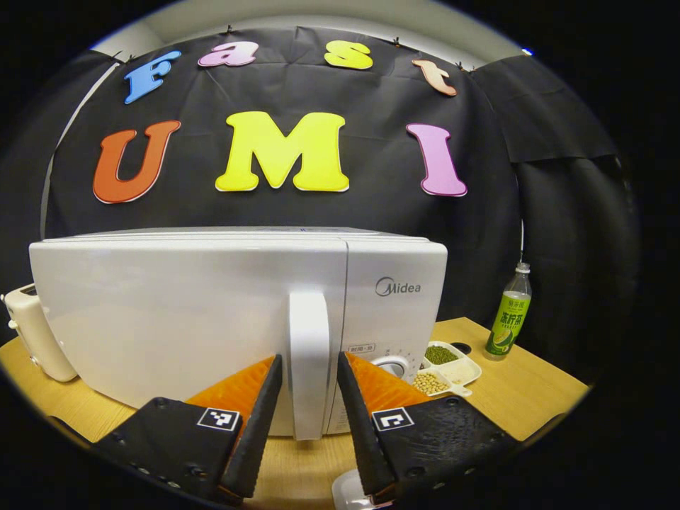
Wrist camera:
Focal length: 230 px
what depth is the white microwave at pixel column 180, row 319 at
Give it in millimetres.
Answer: ~111 mm
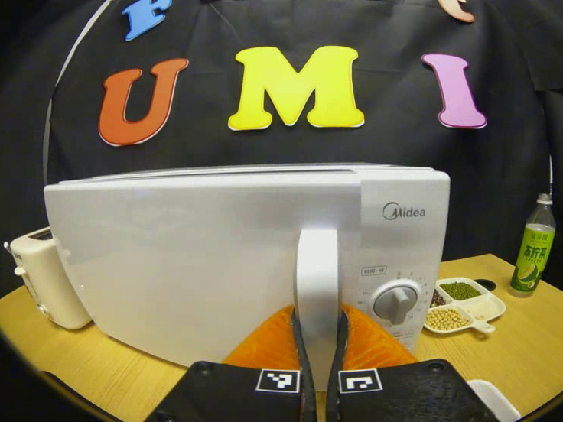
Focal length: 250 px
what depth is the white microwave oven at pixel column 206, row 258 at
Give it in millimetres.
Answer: ~147 mm
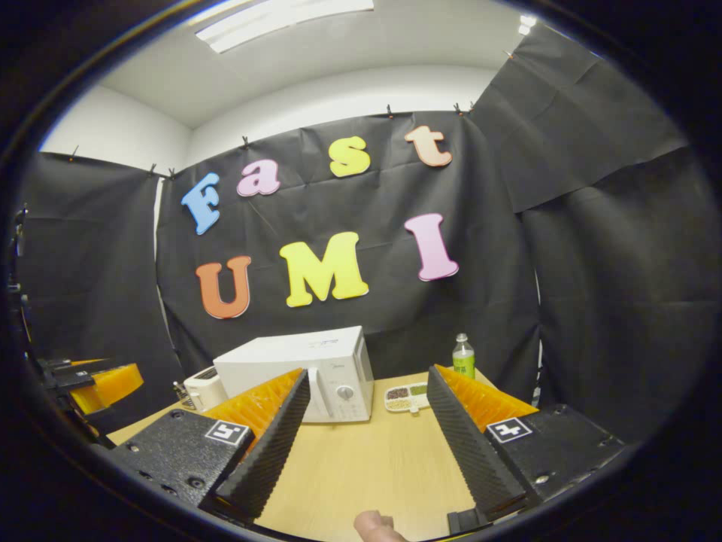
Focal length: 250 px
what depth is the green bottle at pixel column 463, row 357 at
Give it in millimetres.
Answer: ~554 mm
